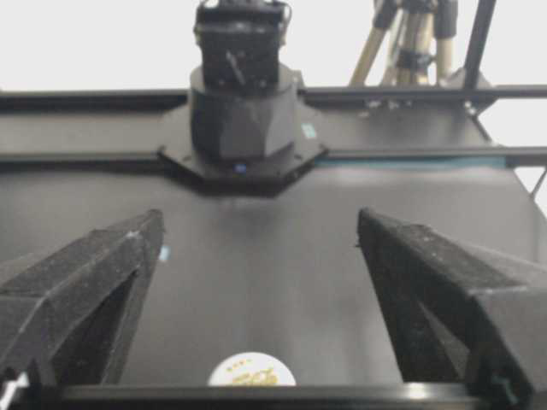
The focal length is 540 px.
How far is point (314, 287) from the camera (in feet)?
1.430

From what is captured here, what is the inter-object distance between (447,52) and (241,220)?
0.409 metres

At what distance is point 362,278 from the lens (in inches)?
17.52

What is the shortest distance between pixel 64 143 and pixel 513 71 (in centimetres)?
68.8

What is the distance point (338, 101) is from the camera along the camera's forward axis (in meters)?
0.702

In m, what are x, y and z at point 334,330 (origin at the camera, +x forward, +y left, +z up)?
(0.396, -0.052, -0.095)

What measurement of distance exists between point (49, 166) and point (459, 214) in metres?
0.424

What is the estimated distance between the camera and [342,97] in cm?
70.2

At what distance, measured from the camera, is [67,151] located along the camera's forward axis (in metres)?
0.586

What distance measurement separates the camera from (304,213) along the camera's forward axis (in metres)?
0.523

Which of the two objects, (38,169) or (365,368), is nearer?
(365,368)

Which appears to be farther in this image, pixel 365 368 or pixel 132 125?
pixel 132 125

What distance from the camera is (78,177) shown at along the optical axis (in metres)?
0.568

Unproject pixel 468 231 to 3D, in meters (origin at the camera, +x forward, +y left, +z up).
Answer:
(0.499, -0.188, -0.027)

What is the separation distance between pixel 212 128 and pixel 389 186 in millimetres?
192

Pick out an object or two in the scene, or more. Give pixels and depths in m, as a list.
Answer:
- tripod [410, 38]: 0.756 m

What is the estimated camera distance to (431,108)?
706mm

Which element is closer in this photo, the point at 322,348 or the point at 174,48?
the point at 322,348
